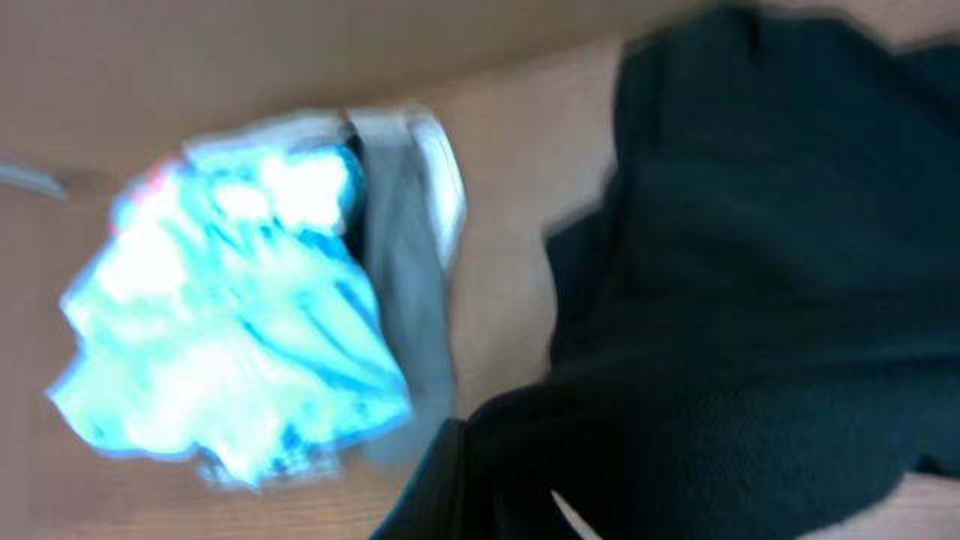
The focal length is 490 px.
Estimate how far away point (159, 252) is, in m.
0.285
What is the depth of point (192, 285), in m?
0.278
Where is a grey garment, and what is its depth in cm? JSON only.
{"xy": [401, 261], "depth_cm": 37.5}
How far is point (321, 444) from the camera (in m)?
0.332
